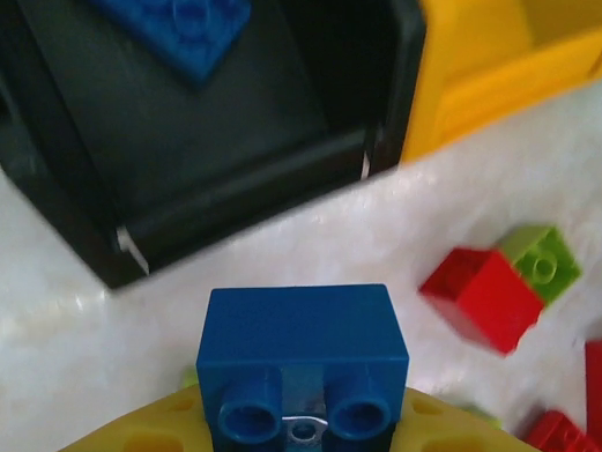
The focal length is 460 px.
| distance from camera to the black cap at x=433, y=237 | not in this picture |
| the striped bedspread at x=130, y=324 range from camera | not visible |
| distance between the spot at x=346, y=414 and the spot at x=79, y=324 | 15 cm |
